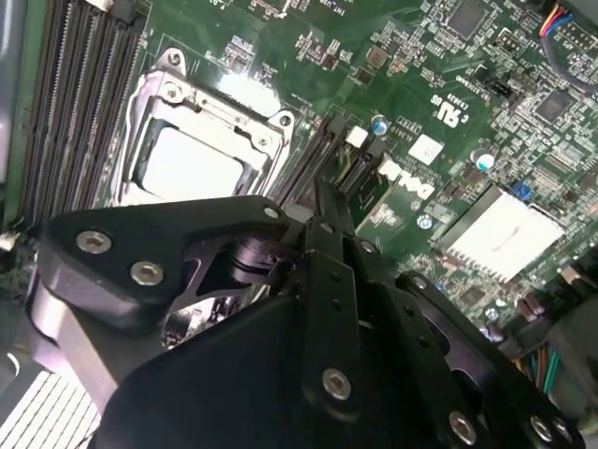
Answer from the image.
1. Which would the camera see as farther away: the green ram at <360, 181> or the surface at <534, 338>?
The surface at <534, 338>.
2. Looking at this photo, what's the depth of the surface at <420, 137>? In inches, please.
7.0 in.
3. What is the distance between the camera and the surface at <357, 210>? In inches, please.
7.0 in.
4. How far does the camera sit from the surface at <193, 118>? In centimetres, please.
17.1 cm.
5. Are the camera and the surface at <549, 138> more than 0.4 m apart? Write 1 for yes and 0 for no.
0
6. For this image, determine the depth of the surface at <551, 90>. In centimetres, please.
16.3 cm.
